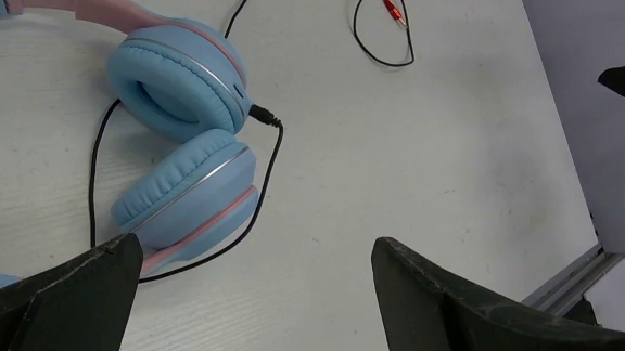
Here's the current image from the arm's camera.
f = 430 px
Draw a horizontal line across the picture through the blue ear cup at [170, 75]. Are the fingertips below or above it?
below
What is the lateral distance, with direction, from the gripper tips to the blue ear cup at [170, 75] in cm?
5.0 to the left
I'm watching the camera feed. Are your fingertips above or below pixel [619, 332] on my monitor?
above
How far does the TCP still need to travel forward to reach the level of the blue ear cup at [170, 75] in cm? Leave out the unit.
11.8
